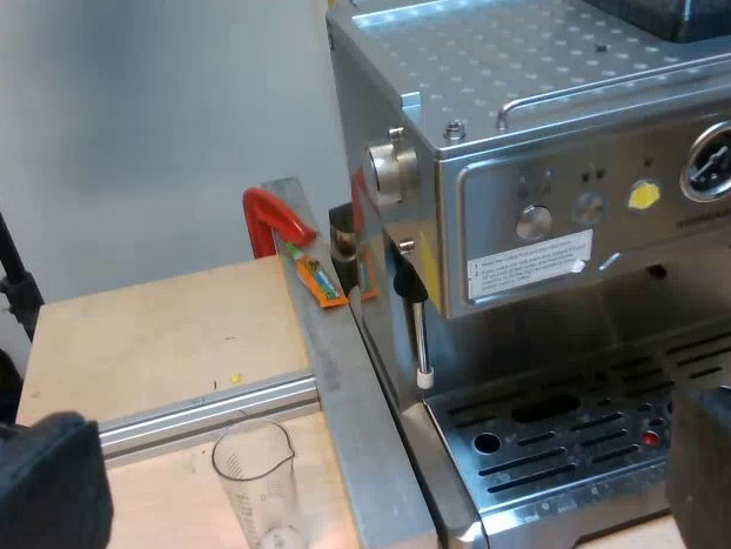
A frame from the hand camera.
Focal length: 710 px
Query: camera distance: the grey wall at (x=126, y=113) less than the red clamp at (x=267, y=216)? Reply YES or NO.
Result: NO
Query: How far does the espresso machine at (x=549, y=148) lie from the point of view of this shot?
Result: around 33.5 cm
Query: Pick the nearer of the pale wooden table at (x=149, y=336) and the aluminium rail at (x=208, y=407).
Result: the aluminium rail
